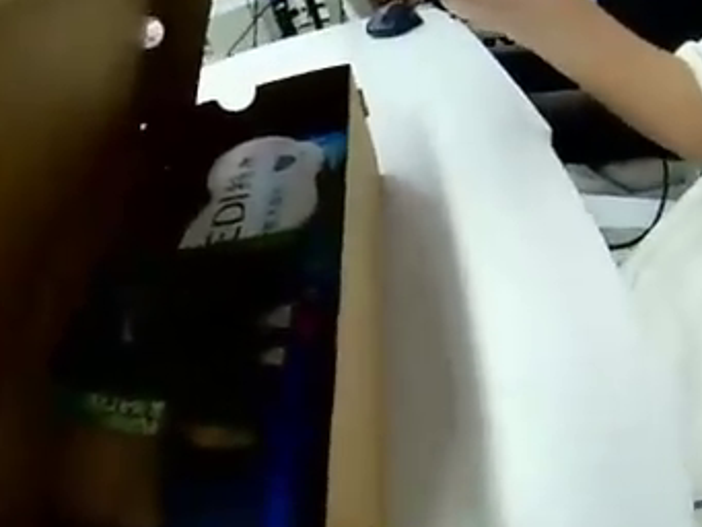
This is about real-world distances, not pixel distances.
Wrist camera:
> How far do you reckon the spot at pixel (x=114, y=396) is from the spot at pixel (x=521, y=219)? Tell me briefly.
approx 9.6 in
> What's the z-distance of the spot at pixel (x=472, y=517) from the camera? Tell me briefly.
Approximately 5.9 in.
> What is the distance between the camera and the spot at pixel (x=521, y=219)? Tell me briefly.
Estimated at 10.1 in.
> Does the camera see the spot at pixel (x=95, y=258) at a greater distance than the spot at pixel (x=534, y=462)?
yep
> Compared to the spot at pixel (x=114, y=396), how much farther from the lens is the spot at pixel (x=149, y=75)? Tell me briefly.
Depth difference is 4.0 in.
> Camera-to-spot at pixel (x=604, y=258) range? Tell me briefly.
The spot at pixel (x=604, y=258) sits about 8.8 in away.
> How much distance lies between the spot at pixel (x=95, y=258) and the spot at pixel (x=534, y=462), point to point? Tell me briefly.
Around 9.7 in.
